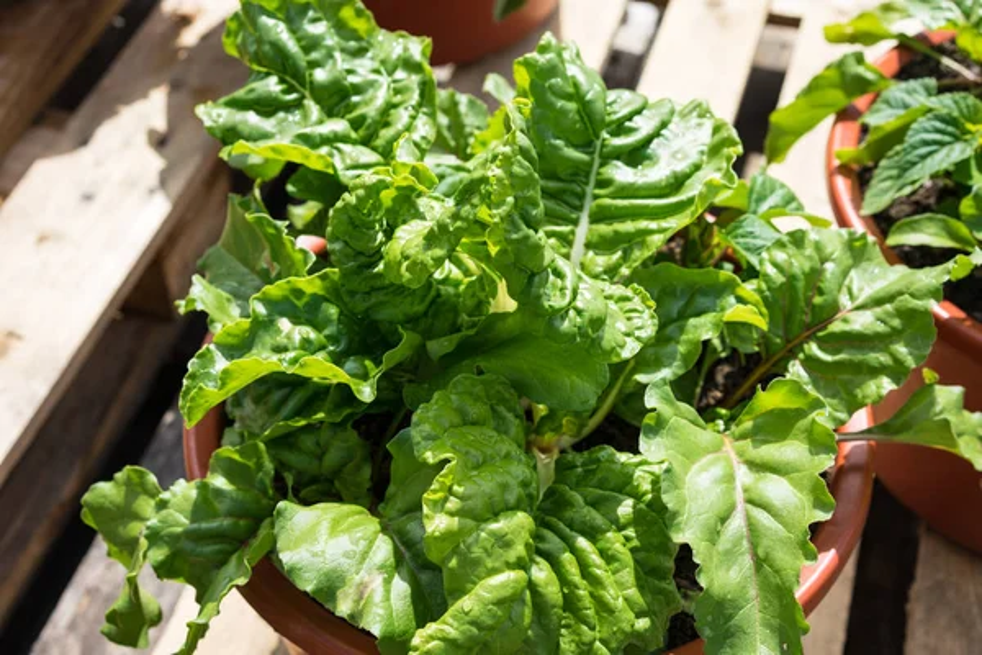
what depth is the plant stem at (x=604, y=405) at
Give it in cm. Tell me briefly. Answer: 80.5 centimetres.
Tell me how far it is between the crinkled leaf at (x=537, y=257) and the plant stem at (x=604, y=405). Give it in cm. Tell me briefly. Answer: Roughly 12.9 centimetres.
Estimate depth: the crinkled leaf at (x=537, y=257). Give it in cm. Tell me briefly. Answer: 70.0 centimetres, roughly.
